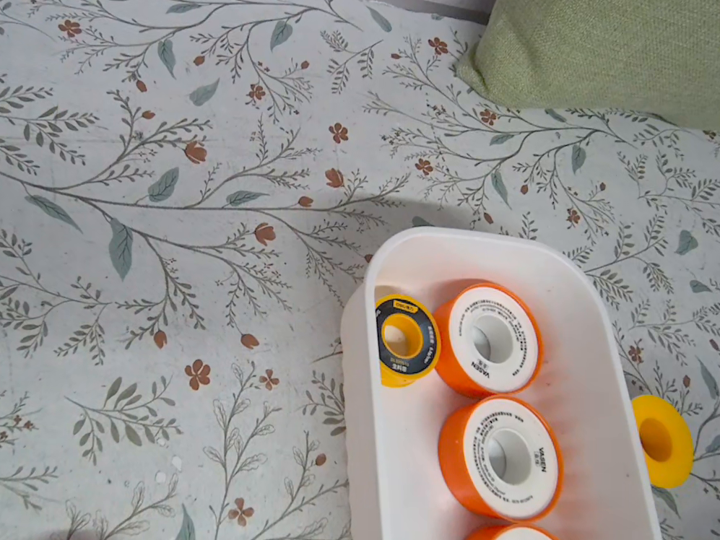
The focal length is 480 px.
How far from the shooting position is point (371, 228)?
0.367m

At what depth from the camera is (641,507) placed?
29.7 cm

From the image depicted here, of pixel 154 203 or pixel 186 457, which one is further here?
pixel 154 203

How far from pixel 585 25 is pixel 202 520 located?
415 millimetres

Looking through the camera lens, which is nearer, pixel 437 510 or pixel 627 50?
pixel 437 510

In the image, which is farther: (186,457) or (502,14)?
(502,14)

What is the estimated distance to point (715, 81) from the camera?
0.459 m

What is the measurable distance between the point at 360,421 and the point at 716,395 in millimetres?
317

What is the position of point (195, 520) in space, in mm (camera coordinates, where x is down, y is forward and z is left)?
(131, 249, 92)

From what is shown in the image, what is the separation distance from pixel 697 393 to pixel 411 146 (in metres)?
0.283

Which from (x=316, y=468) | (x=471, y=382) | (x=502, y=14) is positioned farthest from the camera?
(x=502, y=14)

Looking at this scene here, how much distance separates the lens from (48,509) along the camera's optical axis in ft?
0.717

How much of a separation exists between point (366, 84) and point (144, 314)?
25.3cm

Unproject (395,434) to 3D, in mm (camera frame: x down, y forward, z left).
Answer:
(99, 313, -20)

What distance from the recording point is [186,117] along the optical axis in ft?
1.109

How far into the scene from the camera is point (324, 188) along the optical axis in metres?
0.364

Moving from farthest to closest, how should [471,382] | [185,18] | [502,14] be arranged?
1. [502,14]
2. [185,18]
3. [471,382]

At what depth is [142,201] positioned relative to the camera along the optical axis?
0.302 meters

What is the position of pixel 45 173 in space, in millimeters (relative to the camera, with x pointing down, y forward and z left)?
(-59, 281, 200)

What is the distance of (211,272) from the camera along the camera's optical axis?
30.5cm

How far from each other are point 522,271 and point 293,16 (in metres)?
0.260

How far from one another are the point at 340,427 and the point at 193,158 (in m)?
0.197

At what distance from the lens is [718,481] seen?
40.8 cm
